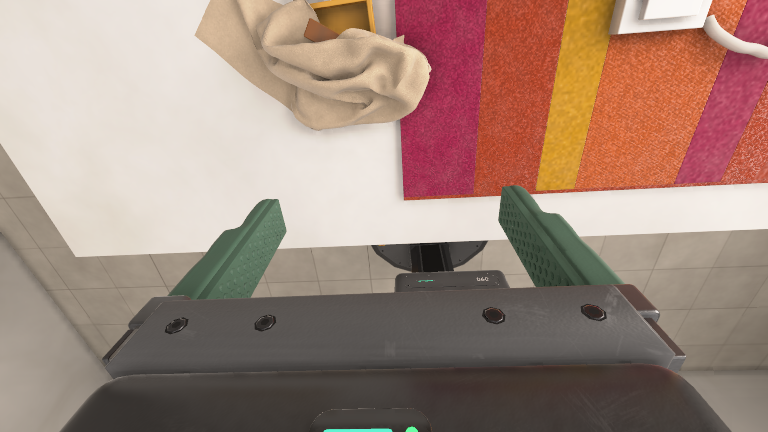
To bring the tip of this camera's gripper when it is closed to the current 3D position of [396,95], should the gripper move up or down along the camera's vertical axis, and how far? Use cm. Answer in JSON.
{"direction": "up", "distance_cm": 19.9}

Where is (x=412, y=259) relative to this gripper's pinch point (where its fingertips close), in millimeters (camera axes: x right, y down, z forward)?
(112, 178, 1121)

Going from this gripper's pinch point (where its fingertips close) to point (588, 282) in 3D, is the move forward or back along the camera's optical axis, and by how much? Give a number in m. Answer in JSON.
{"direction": "back", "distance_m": 0.071}

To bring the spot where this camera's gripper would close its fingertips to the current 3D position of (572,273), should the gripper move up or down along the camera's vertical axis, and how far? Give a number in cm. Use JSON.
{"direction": "down", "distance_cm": 2.1}

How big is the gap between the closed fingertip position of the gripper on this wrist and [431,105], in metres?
0.49

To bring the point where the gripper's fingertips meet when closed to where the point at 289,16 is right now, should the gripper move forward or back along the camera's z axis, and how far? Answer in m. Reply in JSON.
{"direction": "forward", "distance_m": 0.353}

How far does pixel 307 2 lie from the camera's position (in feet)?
1.65

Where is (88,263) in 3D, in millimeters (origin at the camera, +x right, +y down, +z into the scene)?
(-1659, 267, 1791)

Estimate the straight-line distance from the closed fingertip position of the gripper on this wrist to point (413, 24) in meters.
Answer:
0.49

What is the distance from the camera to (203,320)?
7.4 cm

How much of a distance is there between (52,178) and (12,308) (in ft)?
5.72

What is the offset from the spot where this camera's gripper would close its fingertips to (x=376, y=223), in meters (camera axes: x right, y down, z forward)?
(-0.020, 0.021, 0.580)

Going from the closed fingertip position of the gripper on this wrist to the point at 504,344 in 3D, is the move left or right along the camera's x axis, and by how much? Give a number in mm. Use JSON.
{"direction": "right", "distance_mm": 21}

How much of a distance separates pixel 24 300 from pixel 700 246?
363.6cm

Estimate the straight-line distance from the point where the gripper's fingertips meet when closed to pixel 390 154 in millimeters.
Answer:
514

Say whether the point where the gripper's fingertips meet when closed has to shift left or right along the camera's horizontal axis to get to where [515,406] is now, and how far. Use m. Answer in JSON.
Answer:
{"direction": "right", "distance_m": 0.018}

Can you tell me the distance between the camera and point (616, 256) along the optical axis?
1.65 m

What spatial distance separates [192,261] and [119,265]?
0.43 m

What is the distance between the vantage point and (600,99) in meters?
0.59

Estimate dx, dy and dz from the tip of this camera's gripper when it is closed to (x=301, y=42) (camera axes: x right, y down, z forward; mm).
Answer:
(-140, -286, 368)
